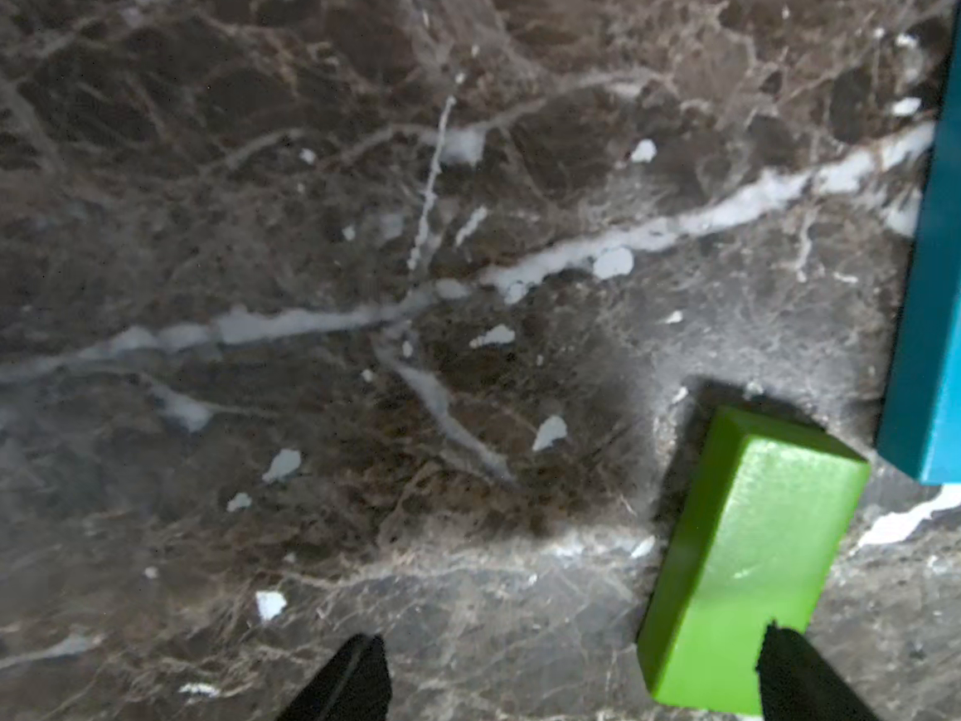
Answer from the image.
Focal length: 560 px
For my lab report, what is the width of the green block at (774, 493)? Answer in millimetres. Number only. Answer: 32
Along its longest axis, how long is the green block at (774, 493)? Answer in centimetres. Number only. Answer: 6.2
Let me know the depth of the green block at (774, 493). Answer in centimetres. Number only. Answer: 11.2
